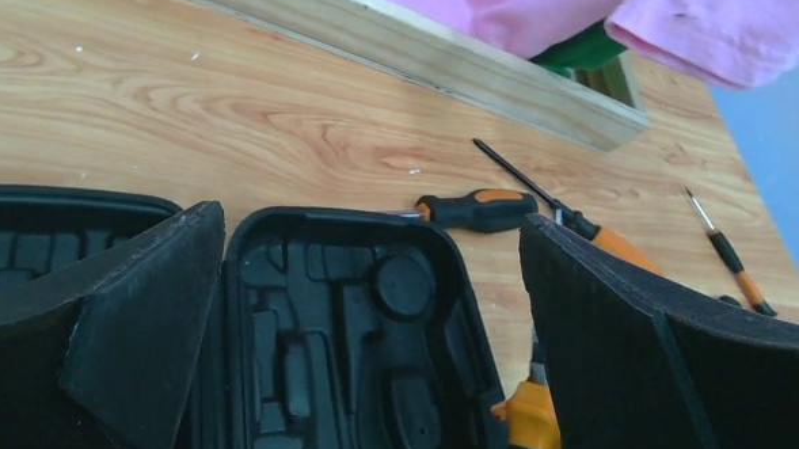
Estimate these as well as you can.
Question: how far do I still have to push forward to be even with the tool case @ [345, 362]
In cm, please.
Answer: 1.1 cm

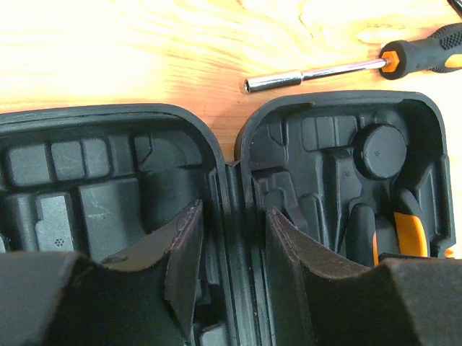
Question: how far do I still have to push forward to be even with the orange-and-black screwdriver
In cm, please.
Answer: 10.6 cm

